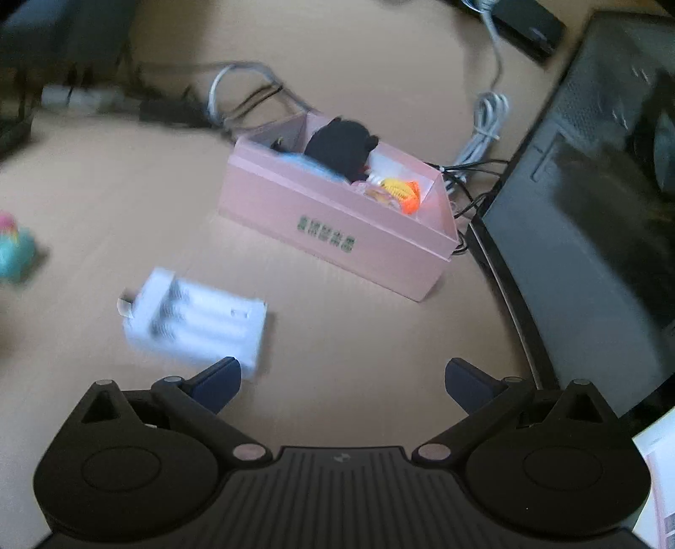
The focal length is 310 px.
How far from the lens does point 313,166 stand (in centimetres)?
28.5

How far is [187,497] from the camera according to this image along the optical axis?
0.126ft

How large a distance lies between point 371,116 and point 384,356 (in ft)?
1.15

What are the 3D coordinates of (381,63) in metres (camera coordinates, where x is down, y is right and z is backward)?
(-0.304, 0.056, -0.355)

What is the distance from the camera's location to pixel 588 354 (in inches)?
7.24

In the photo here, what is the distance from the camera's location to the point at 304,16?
0.31 m

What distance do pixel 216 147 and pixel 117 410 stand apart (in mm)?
362

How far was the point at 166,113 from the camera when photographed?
0.34 m

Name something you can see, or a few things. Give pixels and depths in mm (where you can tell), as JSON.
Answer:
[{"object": "black plush", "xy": [337, 148], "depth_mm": 333}, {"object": "orange toy", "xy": [401, 190]}, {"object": "charger", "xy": [198, 323], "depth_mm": 160}, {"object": "pink box", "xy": [337, 228], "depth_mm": 243}]

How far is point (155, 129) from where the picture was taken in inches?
12.97

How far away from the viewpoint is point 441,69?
13.85 inches

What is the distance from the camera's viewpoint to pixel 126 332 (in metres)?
0.15

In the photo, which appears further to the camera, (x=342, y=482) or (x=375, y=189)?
(x=375, y=189)

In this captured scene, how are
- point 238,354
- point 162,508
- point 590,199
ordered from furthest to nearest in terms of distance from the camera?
1. point 590,199
2. point 238,354
3. point 162,508

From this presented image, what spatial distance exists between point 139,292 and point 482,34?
0.50 meters

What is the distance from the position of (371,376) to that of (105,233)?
22.2cm

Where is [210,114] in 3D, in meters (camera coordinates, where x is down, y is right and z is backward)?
(-0.213, -0.166, -0.330)
